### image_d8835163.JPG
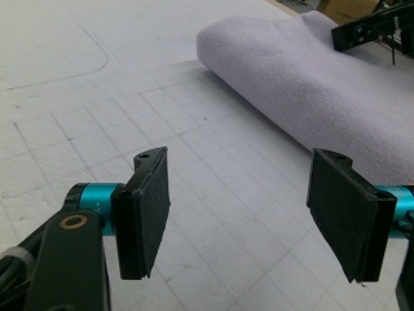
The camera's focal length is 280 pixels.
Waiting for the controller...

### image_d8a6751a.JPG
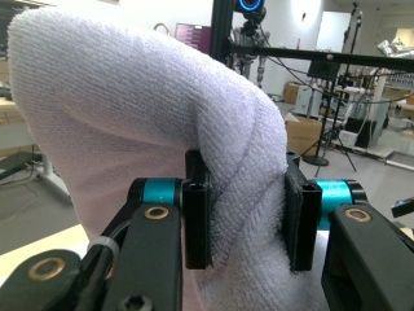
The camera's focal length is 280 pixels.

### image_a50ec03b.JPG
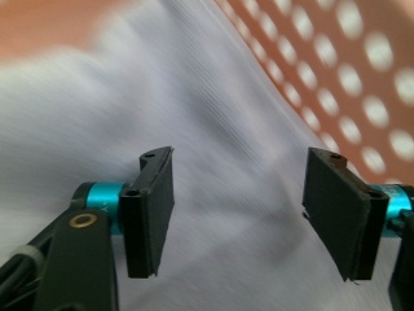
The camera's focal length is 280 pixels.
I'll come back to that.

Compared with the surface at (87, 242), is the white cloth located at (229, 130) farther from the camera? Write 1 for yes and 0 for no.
1
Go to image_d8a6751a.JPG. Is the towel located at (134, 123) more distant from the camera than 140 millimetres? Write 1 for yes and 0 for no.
0
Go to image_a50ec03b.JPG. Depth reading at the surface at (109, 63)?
About 161 millimetres
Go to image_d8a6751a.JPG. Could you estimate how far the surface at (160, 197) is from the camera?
About 80 millimetres
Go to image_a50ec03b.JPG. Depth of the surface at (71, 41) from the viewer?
About 165 millimetres
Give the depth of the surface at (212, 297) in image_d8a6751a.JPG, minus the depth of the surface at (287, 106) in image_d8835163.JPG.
-114 millimetres
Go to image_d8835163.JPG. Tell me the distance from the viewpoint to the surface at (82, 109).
About 177 millimetres
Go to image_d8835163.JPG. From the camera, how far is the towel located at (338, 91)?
About 194 millimetres
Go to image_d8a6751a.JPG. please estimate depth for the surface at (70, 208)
About 1664 millimetres
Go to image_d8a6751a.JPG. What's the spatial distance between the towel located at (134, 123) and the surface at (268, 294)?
About 64 millimetres
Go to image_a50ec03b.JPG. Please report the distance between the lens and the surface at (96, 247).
About 62 millimetres
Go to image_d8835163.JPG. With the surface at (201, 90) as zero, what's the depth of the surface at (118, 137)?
About -58 millimetres
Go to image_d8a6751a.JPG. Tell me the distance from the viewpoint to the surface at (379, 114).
About 3274 millimetres
